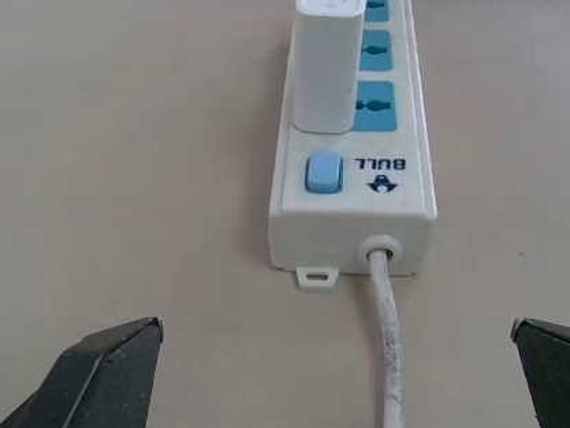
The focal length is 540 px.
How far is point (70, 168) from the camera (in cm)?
24.1
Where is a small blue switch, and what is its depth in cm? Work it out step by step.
Pixel: (321, 175)
Edge pixels: (305, 172), (342, 172)
Apparent size = 342 − 305 = 37 px
Physical size ≈ 1.3 cm
Depth = focal length × physical size / apparent size = 540 × 1.3 / 37 = 19.0 cm
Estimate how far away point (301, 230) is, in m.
0.19
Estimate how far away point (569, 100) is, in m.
0.27
